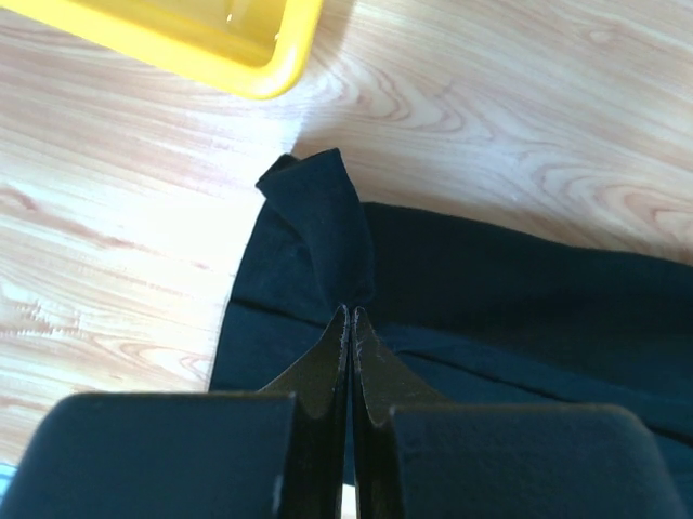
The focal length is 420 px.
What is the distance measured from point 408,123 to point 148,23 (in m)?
0.128

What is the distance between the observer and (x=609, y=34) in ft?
0.670

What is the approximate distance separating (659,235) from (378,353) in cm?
23.0

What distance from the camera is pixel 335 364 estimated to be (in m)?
0.093

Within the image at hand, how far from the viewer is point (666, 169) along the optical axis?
23.0 centimetres

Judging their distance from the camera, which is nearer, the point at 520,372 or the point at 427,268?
the point at 427,268

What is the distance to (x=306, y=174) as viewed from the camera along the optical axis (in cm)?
17.9

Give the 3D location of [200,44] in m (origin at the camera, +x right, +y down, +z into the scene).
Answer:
(-0.061, -0.087, 0.166)

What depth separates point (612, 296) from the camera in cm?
25.5

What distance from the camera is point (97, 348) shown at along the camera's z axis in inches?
11.89

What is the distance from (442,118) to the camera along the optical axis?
0.224m

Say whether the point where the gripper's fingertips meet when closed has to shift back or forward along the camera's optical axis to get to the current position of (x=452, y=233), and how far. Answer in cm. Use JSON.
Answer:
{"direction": "forward", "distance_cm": 9.8}

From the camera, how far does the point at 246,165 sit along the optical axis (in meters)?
0.240

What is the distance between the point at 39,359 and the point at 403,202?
0.947 feet

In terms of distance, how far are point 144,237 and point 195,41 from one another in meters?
0.137

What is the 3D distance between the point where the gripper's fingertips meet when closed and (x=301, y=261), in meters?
0.117

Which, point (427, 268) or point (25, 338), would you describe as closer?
point (427, 268)

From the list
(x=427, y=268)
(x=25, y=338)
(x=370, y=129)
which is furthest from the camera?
(x=25, y=338)

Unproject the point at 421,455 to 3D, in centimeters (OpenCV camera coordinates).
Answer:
(0.5, 1.4, 3.1)

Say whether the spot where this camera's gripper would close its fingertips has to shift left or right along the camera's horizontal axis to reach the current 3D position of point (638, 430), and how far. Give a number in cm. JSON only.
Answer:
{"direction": "right", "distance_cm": 2.3}

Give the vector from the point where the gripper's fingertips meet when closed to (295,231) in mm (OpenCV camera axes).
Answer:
(-34, -39, 103)

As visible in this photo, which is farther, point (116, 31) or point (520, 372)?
point (520, 372)

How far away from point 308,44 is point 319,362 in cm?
12.2

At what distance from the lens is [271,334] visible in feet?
0.935

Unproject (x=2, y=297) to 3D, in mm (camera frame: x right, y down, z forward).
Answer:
(-241, 24, 286)

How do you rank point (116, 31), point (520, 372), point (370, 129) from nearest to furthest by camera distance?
point (116, 31)
point (370, 129)
point (520, 372)

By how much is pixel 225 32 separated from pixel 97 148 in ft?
0.331
